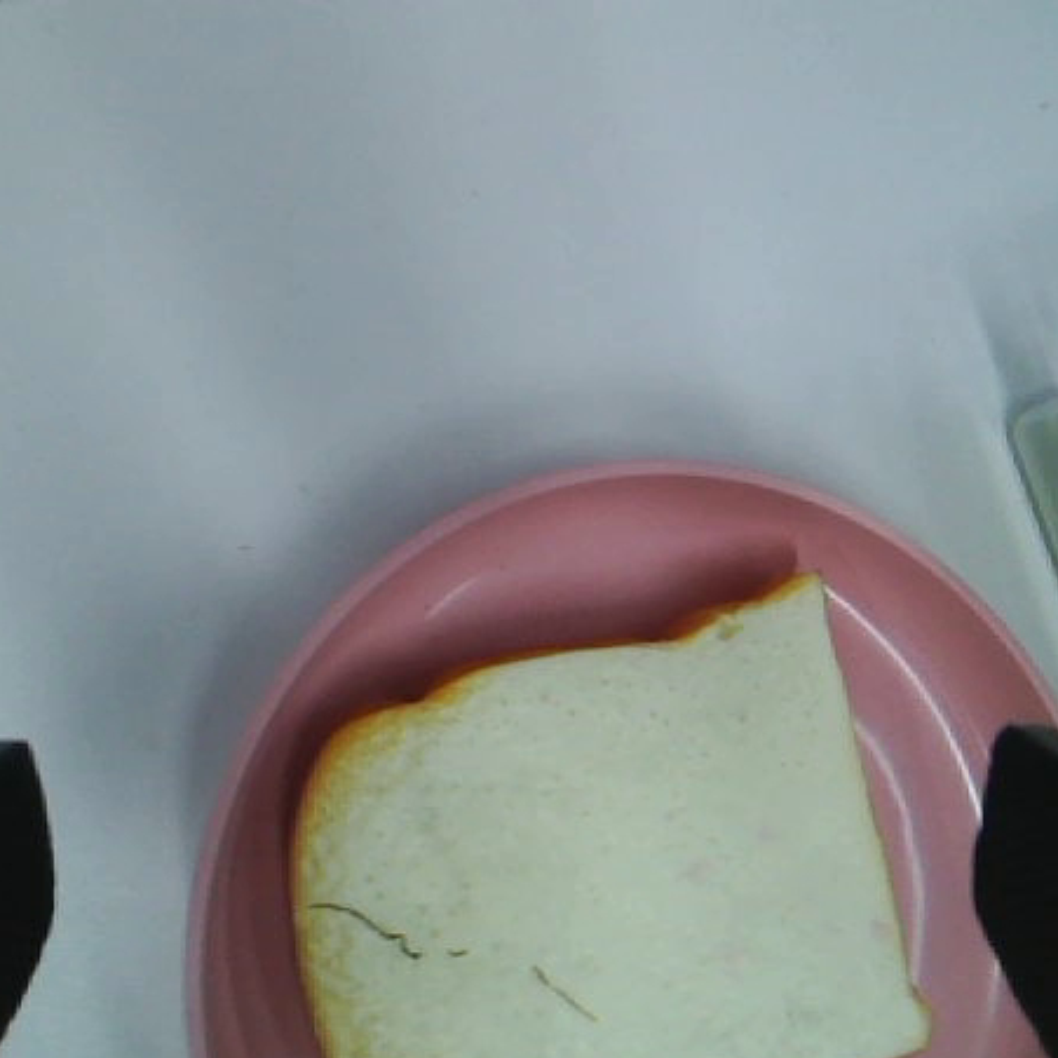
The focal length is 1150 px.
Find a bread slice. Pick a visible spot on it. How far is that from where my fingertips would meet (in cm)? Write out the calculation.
Where the fingertips would meet: at (513, 815), depth ≈ 12.1 cm
Bread slice: at (594, 897), depth ≈ 25.0 cm
Ahead = object depth - fingertip depth = 25.0 - 12.1 = 12.9 cm
Right of the fingertips ≈ 1.7 cm
Down from the fingertips ≈ 5.1 cm
Straight-line distance = √(ahead² + right² + down²) = √(12.9² + 1.7² + 5.1²) = 14.0 cm
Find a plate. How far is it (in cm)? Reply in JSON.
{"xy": [599, 552], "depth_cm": 26.8}
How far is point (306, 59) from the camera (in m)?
0.274
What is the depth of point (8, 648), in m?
0.250
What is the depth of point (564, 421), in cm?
28.3
